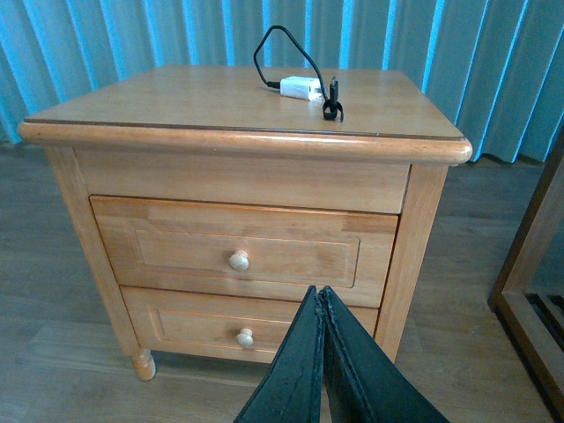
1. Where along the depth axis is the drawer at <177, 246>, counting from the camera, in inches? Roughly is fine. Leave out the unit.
18
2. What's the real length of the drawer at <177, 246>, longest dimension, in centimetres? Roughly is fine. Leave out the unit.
37
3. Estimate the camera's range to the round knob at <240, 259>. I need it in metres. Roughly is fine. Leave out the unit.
0.43
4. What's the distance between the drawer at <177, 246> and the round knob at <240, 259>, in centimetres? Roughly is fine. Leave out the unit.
9
